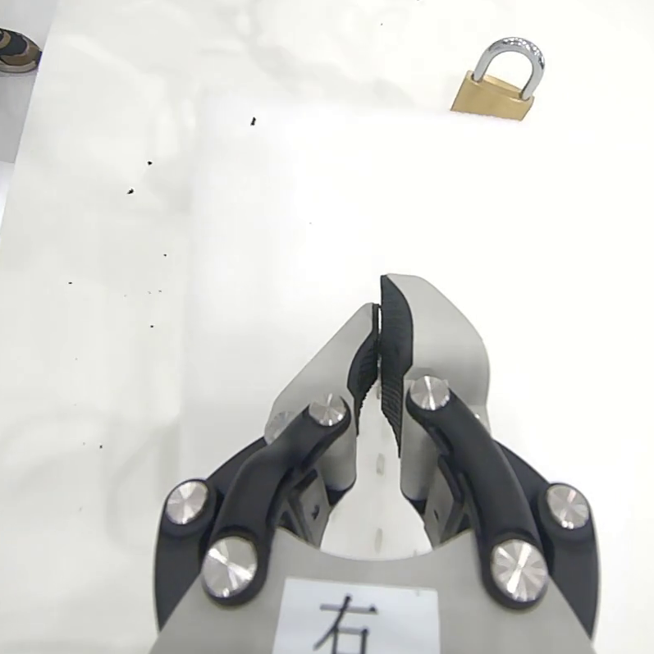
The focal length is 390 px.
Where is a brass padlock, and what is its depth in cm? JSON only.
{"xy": [487, 96], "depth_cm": 23.4}
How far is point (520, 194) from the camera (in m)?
0.25
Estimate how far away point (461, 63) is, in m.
0.27
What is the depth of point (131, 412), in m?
0.18
